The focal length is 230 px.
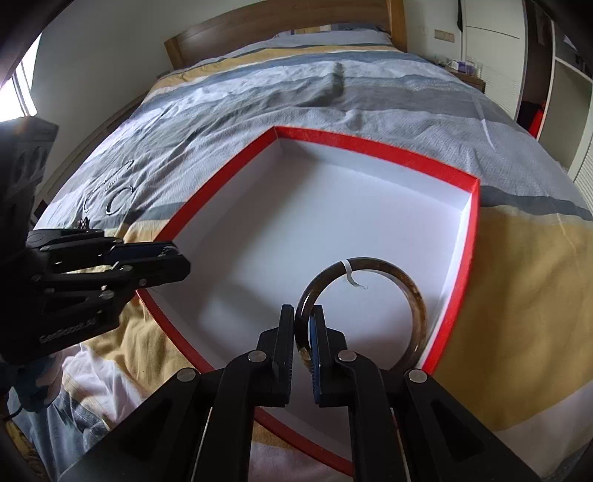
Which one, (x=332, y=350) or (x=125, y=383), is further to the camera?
(x=125, y=383)

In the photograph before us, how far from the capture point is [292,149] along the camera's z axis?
22.4 centimetres

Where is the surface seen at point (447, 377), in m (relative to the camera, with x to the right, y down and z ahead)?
(0.087, 0.074, 0.101)

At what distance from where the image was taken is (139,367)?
0.450ft

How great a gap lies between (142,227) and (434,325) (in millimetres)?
309

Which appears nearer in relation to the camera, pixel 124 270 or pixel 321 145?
pixel 124 270

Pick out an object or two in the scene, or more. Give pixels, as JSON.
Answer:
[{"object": "brown bangle", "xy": [404, 286]}]

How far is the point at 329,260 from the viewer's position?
164 mm

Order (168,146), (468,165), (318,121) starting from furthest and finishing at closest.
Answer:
(168,146)
(318,121)
(468,165)

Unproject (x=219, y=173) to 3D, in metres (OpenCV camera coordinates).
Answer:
(-0.076, -0.073, 0.192)

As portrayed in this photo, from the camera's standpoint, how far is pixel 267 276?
6.63 inches

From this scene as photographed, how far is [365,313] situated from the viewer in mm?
138

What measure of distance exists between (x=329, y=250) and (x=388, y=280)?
48mm

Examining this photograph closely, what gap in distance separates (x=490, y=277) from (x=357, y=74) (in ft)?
1.836

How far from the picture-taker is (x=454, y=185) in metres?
0.149

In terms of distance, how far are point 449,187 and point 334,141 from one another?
0.357 feet

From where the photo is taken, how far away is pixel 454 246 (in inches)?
5.74

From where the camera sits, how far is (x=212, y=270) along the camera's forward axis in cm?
18.2
